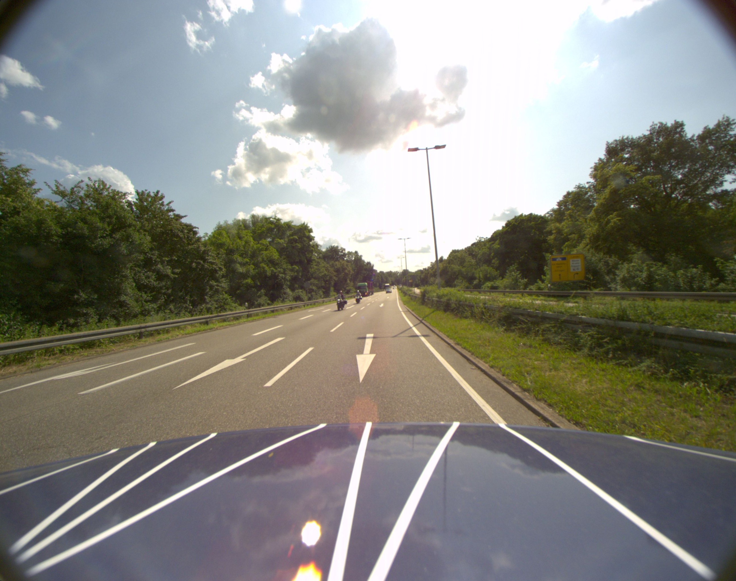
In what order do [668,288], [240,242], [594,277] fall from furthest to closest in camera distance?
[240,242], [594,277], [668,288]

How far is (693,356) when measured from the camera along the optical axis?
326 centimetres

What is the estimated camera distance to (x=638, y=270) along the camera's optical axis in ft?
59.0

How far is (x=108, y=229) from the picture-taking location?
38.5ft

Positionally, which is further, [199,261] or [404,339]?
[199,261]

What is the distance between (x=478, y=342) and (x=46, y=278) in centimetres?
1596

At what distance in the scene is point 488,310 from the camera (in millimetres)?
8840

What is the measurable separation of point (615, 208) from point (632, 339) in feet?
94.3

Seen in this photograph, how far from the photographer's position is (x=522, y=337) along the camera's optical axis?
6.49 m

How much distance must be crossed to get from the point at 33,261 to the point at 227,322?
8159 millimetres

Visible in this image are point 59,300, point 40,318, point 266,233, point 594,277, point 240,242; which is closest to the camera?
point 40,318

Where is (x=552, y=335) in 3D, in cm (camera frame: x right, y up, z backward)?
(397, -90, -560)

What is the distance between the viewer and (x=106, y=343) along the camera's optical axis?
957cm

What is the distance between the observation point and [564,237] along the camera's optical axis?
3971cm

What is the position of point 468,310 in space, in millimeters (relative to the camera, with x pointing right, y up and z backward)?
(4018, -686, -10473)

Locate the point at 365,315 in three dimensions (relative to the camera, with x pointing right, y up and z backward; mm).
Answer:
(-270, -1486, -17794)

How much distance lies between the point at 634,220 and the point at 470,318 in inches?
1029

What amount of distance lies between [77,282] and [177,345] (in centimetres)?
662

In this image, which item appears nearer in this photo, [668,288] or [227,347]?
[227,347]

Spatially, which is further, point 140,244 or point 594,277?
point 594,277

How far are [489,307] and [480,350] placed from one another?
3128 mm

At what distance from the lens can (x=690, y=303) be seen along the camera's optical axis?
14.0 m

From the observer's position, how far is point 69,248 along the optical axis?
10.5 meters
